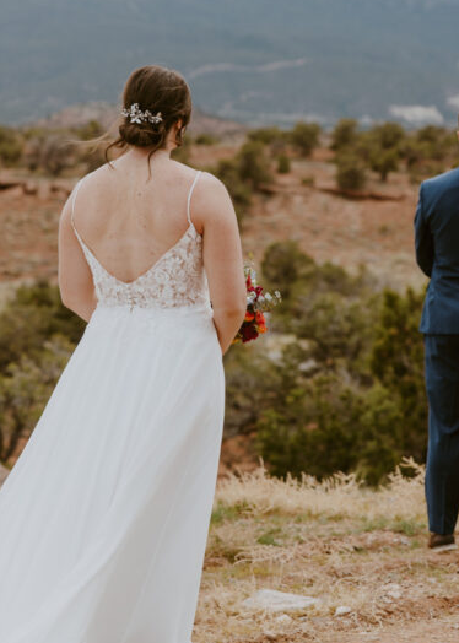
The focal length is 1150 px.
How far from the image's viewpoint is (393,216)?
52.2 m

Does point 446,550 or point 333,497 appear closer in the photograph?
point 446,550

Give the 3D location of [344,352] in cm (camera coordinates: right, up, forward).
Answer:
(242, -65, 2417)

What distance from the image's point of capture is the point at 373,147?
61660mm

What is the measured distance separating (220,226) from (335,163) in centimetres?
5581

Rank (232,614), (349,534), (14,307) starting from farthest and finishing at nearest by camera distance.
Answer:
1. (14,307)
2. (349,534)
3. (232,614)

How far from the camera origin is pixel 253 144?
57.8 m

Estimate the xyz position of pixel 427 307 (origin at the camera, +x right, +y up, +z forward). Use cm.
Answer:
(108, 8, 626)

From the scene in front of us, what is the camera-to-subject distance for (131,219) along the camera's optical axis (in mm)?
4477

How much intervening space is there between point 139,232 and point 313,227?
151 feet

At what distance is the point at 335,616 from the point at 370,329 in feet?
60.9

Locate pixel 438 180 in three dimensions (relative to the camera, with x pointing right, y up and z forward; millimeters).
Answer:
(1141, 766, 6205)

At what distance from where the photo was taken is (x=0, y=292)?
4455 cm

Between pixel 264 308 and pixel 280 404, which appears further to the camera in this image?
pixel 280 404

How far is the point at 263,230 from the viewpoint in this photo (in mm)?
49090

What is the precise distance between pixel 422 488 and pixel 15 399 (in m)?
12.6

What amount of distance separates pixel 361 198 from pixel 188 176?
2017 inches

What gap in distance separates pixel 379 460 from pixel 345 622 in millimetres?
12153

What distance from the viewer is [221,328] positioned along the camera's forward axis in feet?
15.2

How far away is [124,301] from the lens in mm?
4589

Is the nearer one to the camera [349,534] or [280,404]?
[349,534]

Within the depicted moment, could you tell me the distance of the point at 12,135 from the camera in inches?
2846

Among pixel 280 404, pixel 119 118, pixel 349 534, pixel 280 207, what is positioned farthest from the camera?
pixel 280 207
